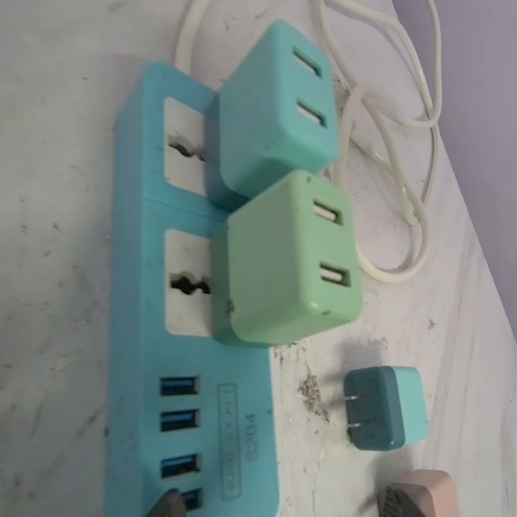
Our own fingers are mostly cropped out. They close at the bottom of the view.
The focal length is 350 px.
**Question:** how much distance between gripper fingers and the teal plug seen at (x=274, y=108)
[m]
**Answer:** Distance is 0.105m.

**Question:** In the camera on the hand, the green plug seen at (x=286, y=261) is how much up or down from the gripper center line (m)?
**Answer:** Estimate: 0.056m up.

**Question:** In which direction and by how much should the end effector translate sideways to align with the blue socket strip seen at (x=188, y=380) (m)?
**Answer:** It's 0.032m to the left.

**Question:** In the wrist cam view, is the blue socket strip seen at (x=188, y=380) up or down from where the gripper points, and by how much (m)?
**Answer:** Just 0.018m up.

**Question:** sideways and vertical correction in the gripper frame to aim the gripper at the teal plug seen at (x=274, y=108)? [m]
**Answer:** It's 0.003m to the left and 0.090m up.

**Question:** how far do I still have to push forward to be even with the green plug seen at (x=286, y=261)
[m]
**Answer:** Estimated 0.029m.

